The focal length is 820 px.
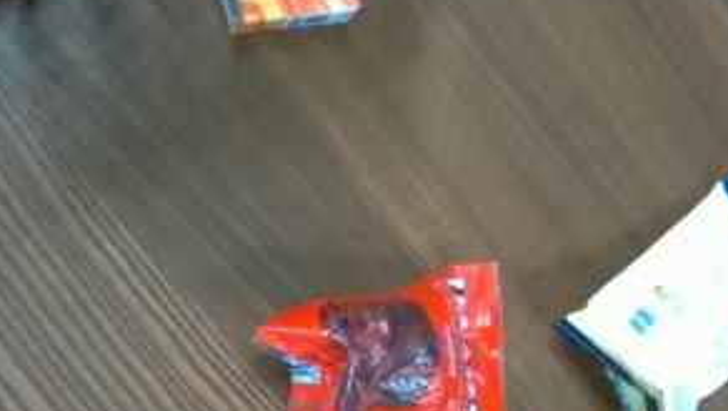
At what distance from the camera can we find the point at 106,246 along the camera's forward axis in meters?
0.414

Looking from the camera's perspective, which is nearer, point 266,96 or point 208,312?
point 208,312

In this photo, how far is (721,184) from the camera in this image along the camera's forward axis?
609 mm

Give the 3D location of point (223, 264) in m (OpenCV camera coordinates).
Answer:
(-0.074, 0.032, 0.438)

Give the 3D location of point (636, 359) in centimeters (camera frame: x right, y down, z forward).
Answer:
(17.5, 9.8, 50.1)

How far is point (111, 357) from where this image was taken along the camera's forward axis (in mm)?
404

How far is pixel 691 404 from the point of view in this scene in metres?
0.532

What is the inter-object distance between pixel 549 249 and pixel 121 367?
0.930ft

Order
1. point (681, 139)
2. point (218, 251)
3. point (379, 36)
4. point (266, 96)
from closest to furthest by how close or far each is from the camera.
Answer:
point (218, 251) < point (266, 96) < point (379, 36) < point (681, 139)

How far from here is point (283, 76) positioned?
0.477 metres

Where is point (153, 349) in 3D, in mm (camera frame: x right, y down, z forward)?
(-105, 73, 414)

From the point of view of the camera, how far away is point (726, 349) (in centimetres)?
55.7

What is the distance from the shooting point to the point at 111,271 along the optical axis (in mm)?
413

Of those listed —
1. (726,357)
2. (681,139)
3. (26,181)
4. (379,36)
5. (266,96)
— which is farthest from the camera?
(681,139)

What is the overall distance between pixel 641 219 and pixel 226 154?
30.9cm

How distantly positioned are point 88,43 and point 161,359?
163 mm

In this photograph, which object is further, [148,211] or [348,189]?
[348,189]

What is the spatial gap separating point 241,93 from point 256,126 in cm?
1.9

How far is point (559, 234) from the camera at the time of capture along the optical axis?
1.788ft

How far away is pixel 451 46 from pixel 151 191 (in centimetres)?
21.7

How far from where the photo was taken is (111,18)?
438 mm

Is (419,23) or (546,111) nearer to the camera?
(419,23)

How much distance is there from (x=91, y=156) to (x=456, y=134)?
0.221 metres
